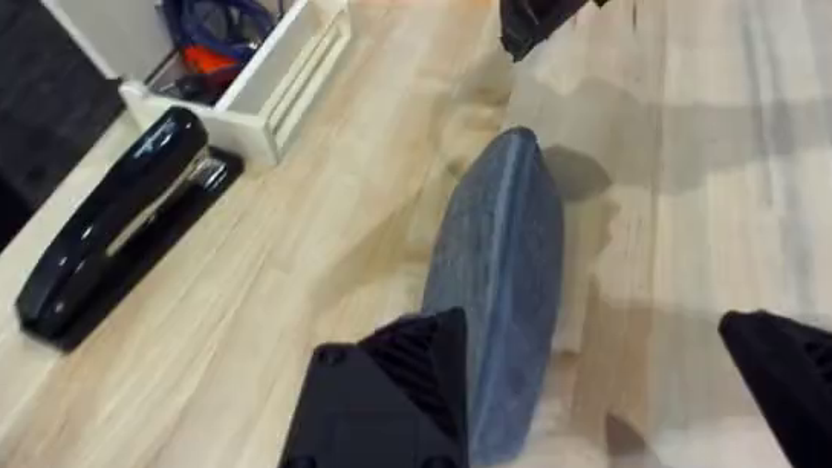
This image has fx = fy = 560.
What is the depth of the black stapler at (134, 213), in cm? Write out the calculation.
Actual span ≈ 16.7 cm
Edge pixels: (25, 329), (207, 137)
Span in pixels = √((207 - 25)² + (329 - 137)²) = 265 px
Distance from the camera = focal length · actual span / span in pixels = 560 · 16.7 / 265 = 35.3 cm
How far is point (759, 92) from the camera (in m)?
0.522
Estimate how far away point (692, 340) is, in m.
0.375
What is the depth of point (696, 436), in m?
0.339
